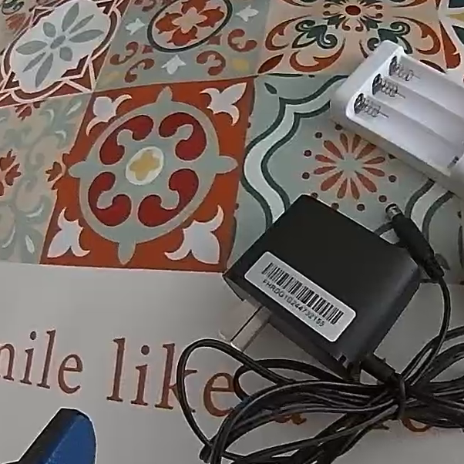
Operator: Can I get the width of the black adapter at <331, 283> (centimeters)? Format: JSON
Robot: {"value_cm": 5.2}
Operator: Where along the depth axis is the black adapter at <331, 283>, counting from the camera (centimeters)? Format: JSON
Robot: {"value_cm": 14.9}
